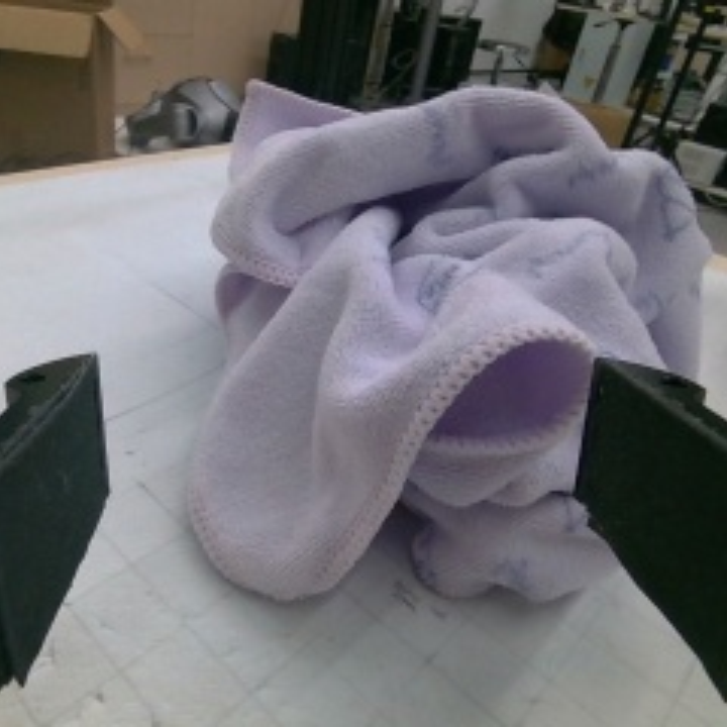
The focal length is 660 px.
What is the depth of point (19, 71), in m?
2.080
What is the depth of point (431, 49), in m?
3.711
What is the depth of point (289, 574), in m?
0.167
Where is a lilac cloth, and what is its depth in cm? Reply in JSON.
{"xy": [422, 404], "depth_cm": 12.2}
